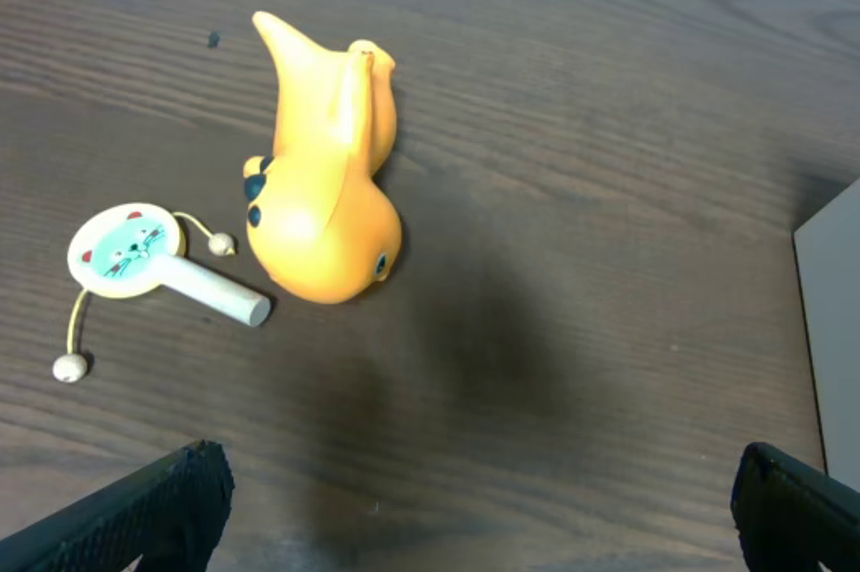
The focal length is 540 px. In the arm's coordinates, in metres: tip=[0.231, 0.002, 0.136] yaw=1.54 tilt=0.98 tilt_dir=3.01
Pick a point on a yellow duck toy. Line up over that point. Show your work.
Yellow duck toy: at (323, 214)
Going straight down, the gripper lands at: (417, 534)
Offset right in the image ≈ -0.048 m
Offset up in the image ≈ 0.112 m
Image right, in the arm's axes = (cos(yaw), sin(yaw)) = (cos(1.54), sin(1.54)) = (0.031, 1.000)
Image up, in the arm's axes = (-sin(yaw), cos(yaw)) = (-1.000, 0.031)
Move = offset right * image right + offset up * image up = -0.048 * (0.031, 1.000) + 0.112 * (-1.000, 0.031) = (-0.113, -0.045) m
New position = tip + move = (0.231, 0.002) + (-0.113, -0.045) = (0.118, -0.043) m
Distance to move = sqrt((-0.113)^2 + (-0.045)^2) = 0.122 m
Lined up to begin with (within 0.02 m)? 0.122 >= 0.02, so no
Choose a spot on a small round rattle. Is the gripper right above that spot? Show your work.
Small round rattle: at (129, 245)
Going straight down, the gripper lands at: (417, 534)
Offset right in the image ≈ -0.147 m
Offset up in the image ≈ 0.123 m
Image right, in the arm's axes = (cos(yaw), sin(yaw)) = (cos(1.54), sin(1.54)) = (0.031, 1.000)
Image up, in the arm's axes = (-sin(yaw), cos(yaw)) = (-1.000, 0.031)
Move = offset right * image right + offset up * image up = -0.147 * (0.031, 1.000) + 0.123 * (-1.000, 0.031) = (-0.128, -0.143) m
New position = tip + move = (0.231, 0.002) + (-0.128, -0.143) = (0.103, -0.141) m
Distance to move = sqrt((-0.128)^2 + (-0.143)^2) = 0.192 m
Lined up (within 0.02 m)? 0.192 >= 0.02, so no
